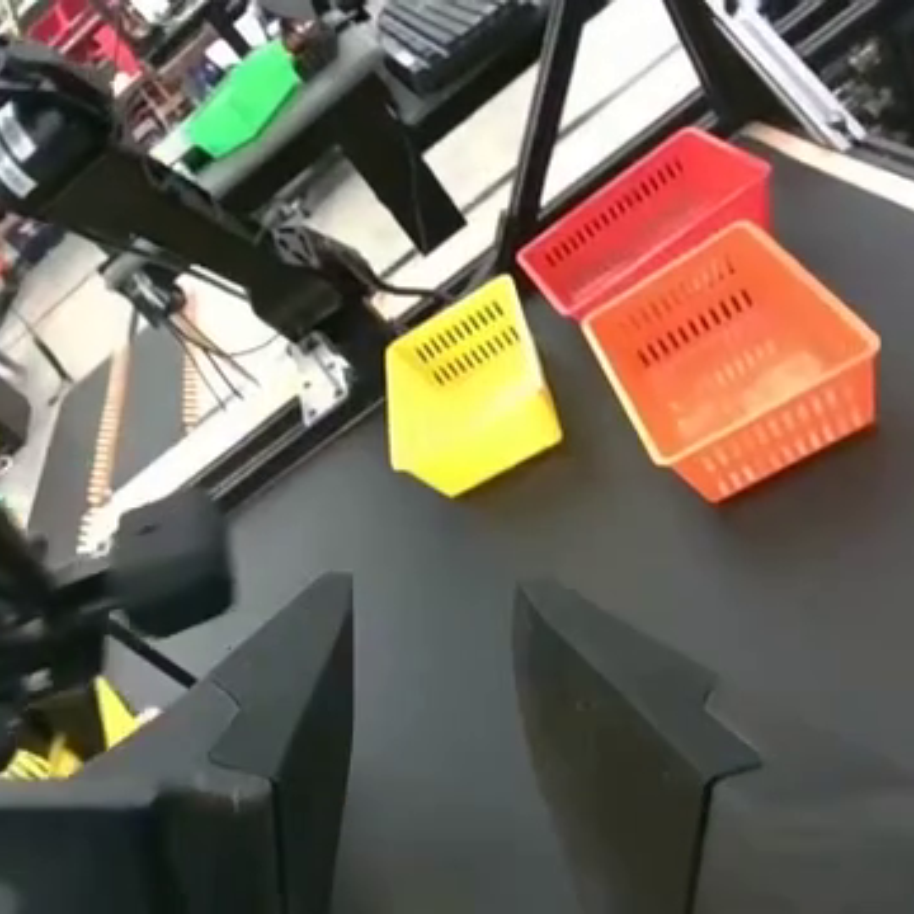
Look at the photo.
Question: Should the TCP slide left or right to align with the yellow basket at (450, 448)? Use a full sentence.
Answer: To line up with the yellow basket, the gripper must shift right.

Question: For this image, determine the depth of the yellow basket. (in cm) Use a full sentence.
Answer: The yellow basket appears at a camera distance of 54.3 cm.

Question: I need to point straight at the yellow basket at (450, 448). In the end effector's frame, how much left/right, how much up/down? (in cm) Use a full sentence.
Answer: It's 4.8 cm to the right and 12.0 cm down in the gripper's frame.

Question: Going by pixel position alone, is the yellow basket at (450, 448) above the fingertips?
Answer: Yes.

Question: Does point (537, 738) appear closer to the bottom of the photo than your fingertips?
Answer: Yes.

